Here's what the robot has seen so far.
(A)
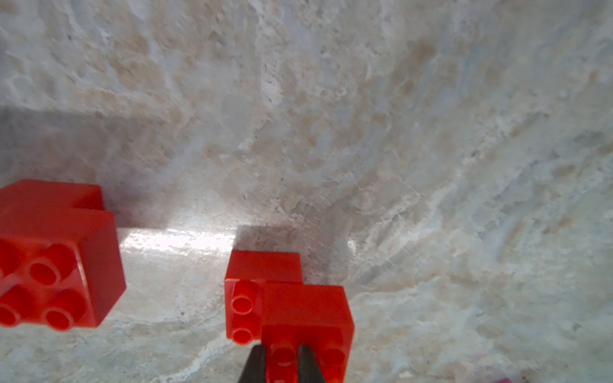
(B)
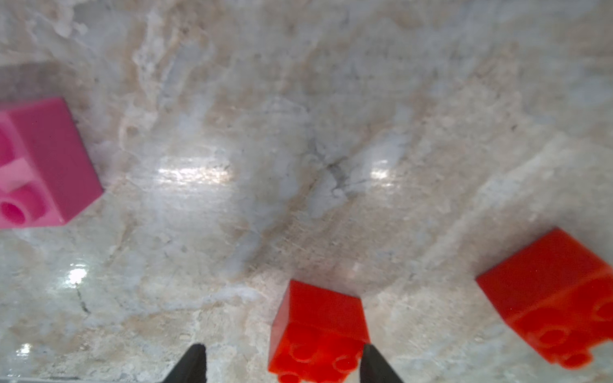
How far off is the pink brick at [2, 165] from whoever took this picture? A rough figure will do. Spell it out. Seven centimetres
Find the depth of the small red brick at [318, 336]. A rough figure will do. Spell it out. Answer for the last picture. Ten centimetres
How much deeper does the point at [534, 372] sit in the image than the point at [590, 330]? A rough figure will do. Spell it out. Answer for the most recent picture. Four centimetres
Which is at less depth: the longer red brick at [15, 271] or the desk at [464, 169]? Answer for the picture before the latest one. The longer red brick
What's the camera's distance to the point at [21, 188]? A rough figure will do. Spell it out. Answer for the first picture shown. Ten centimetres
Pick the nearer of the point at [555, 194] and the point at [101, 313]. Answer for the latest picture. The point at [555, 194]
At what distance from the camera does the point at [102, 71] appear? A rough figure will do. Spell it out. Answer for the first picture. Nine centimetres
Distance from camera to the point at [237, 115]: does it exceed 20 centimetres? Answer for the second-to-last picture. No
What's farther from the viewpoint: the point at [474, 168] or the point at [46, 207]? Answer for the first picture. The point at [474, 168]
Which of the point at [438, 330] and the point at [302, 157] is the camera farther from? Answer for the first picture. The point at [438, 330]
